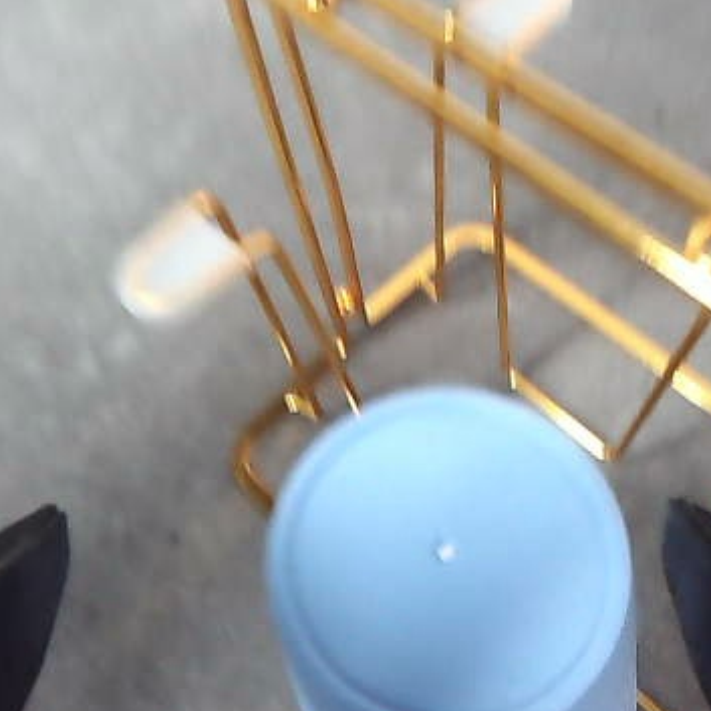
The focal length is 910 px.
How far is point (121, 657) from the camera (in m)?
0.286
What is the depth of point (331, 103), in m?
0.381
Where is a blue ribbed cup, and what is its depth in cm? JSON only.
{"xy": [452, 571], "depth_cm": 13.9}
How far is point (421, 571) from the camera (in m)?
0.139
